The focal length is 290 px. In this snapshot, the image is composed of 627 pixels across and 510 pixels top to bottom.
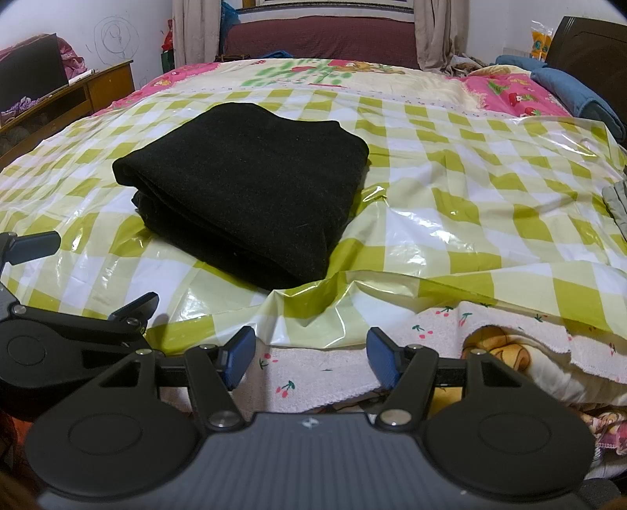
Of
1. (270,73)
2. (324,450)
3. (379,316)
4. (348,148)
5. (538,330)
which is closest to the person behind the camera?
(324,450)

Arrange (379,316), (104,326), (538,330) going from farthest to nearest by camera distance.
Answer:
(379,316) → (538,330) → (104,326)

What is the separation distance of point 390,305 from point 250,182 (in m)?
0.148

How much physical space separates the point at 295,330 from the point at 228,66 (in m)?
1.356

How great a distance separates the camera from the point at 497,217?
10.76 inches

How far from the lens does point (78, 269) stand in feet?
0.758

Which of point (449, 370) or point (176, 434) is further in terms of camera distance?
point (449, 370)

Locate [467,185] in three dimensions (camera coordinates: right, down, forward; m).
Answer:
(0.196, -0.094, 0.319)

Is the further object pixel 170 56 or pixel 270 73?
pixel 170 56

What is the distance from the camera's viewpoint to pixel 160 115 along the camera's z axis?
0.531m

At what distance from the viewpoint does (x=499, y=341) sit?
0.406 ft

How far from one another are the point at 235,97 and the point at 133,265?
0.564 meters

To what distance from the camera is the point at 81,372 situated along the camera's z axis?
77 mm

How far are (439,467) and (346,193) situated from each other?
25.5 centimetres

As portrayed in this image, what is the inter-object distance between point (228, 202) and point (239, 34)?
255.0 cm

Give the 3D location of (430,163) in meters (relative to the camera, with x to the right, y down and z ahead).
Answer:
(0.151, -0.123, 0.332)

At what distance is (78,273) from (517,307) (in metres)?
0.371

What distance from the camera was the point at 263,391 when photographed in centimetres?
14.5

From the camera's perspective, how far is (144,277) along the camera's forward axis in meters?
0.210

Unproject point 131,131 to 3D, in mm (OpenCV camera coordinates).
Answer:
(-379, -276, 496)

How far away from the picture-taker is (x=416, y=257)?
0.223 metres

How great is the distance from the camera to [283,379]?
150mm
